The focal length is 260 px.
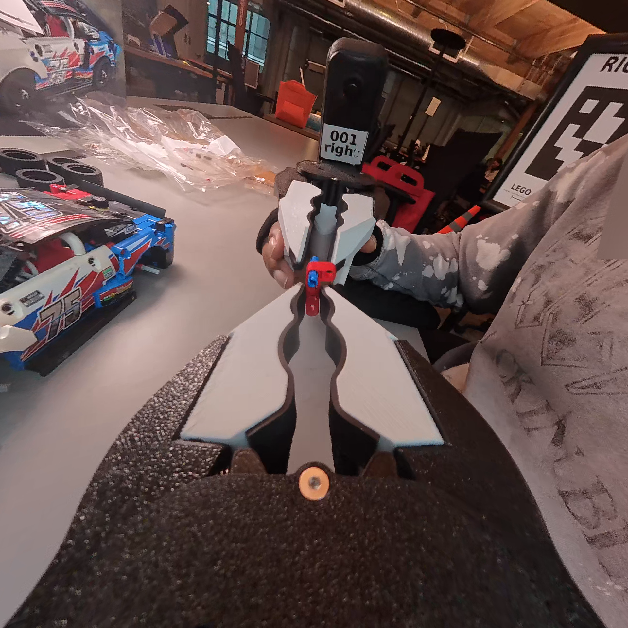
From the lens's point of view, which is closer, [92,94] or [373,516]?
[373,516]

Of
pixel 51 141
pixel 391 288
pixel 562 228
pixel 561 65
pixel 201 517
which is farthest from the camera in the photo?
pixel 561 65

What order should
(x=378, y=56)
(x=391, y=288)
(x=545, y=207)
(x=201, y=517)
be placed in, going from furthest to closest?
(x=391, y=288)
(x=545, y=207)
(x=378, y=56)
(x=201, y=517)

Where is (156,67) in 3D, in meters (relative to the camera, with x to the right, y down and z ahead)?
(-1.609, -2.509, 2.686)

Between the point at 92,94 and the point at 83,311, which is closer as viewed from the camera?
the point at 83,311

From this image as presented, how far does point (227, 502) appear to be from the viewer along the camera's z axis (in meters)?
0.049

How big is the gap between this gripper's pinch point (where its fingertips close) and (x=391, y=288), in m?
0.259

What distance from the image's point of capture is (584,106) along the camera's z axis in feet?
1.604

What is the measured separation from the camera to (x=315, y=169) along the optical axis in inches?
8.96

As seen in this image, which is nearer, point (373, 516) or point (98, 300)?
point (373, 516)

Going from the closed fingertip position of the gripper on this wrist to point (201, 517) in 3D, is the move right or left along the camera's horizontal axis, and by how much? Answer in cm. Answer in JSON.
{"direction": "left", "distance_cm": 2.0}

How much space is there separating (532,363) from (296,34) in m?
6.895

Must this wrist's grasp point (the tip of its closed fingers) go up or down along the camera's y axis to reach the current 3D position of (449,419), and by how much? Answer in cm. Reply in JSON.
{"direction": "down", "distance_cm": 4.2}

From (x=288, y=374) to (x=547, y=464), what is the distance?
0.710 ft

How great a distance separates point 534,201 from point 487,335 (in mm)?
162

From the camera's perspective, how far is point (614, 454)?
15.4 cm

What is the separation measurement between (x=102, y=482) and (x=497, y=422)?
0.880 feet

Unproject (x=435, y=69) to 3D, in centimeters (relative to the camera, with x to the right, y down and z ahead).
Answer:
(162.0, -324.6, 350.3)

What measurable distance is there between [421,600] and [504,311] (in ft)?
0.968

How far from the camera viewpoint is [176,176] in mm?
454

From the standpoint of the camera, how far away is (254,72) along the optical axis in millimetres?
3940

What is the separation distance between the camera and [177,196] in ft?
1.479

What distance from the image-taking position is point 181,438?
0.208 ft

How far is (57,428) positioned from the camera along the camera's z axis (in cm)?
15.6

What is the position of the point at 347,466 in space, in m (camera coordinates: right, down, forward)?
(0.024, 0.112, 0.193)

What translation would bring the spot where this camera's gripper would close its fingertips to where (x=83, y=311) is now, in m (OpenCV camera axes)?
(-0.179, 0.012, 0.053)

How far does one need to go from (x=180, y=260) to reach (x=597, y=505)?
0.404 m
